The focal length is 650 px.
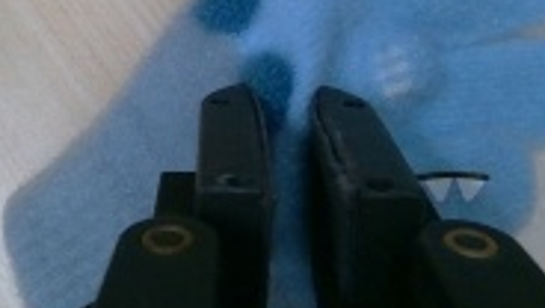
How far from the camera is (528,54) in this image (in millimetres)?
102

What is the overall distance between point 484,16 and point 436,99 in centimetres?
1.5

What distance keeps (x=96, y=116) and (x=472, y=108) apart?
3.97 inches

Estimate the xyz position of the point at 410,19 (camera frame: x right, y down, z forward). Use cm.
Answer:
(2.0, -2.0, 9.7)

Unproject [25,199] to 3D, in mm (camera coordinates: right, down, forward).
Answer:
(-64, 12, 163)

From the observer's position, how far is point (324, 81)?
0.092 meters

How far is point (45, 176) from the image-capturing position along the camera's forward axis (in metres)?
0.164

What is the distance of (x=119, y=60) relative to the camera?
0.548 ft

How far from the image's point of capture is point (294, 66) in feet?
0.298

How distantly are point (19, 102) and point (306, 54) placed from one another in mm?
104

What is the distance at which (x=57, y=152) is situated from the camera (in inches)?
6.48

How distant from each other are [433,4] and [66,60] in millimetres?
105

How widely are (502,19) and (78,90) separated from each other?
10.9 centimetres

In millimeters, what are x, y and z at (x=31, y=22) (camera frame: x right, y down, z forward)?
(-66, -36, 168)

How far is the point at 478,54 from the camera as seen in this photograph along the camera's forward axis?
10.0 cm

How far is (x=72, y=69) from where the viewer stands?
0.167 m

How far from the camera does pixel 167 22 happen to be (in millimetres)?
168
